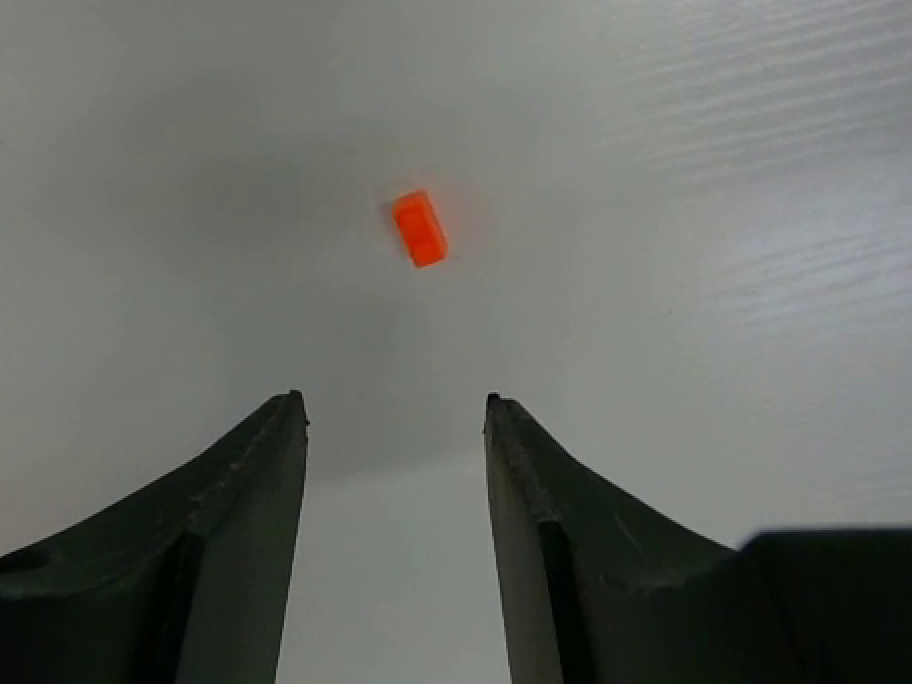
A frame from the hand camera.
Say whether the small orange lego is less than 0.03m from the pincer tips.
no
